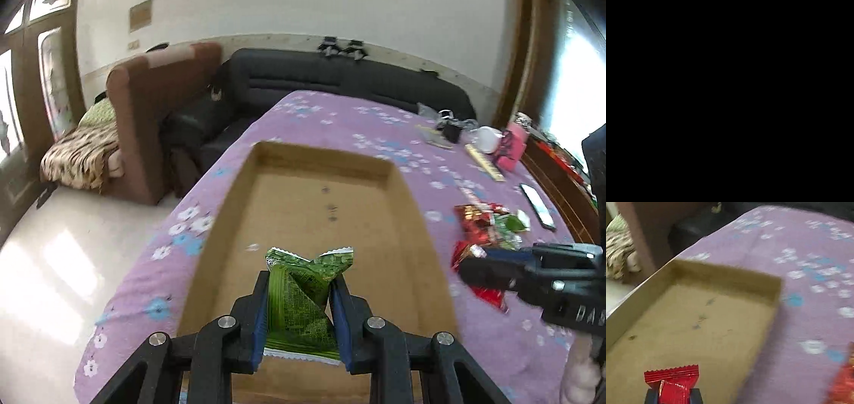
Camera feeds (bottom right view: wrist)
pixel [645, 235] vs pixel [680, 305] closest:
pixel [680, 305]
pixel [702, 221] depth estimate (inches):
52.9
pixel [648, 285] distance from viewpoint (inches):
12.5
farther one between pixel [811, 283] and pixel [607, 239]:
pixel [607, 239]
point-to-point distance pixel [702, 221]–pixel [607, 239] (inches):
54.9
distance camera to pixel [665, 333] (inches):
10.4
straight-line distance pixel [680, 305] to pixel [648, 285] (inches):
2.6
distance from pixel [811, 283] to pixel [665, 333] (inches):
9.8
